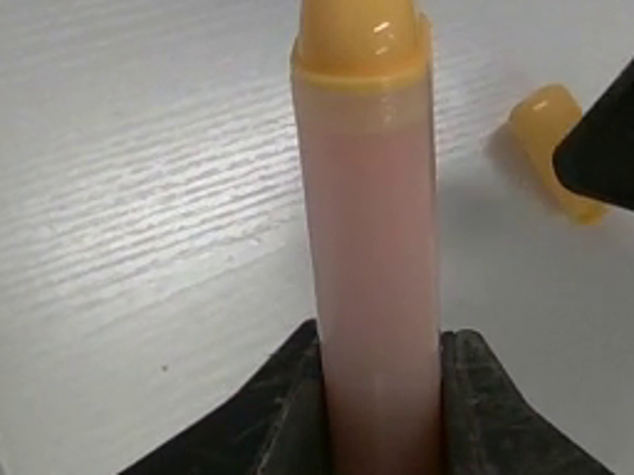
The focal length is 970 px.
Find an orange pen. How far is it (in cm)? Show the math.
Position in the image: (360, 58)
Opposite edges: (306, 192), (435, 188)
Span in the image = sqrt((435 - 306)**2 + (192 - 188)**2) = 129 px
Physical span ~ 1.4 cm
Depth = focal length * physical span / span in the image = 970 * 1.4 / 129 = 10.5 cm
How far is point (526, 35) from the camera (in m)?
0.33
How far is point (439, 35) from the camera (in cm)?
31.8
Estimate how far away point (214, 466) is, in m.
0.09
